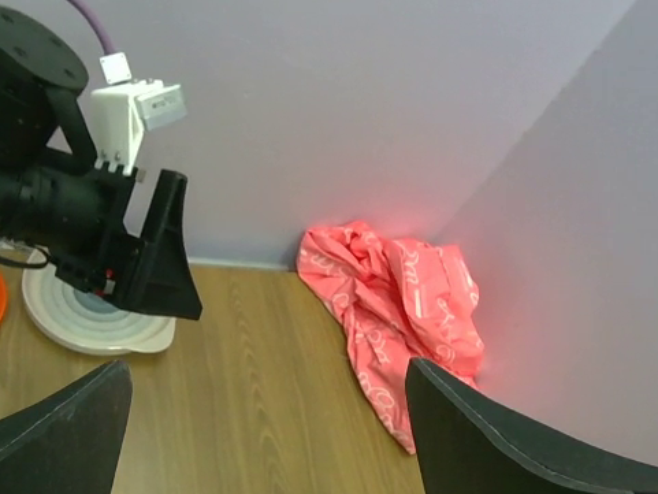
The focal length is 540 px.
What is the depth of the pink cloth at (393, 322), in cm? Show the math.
Actual size ≈ 19.7 cm
Edge pixels: (347, 348), (472, 279)
Apparent size = √((472 - 347)² + (348 - 279)²) = 143 px
Distance from the camera = focal length × actual size / apparent size = 540 × 19.7 / 143 = 74.4 cm
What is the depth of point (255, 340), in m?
0.724
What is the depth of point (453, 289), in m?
0.725
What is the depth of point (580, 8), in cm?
60.1
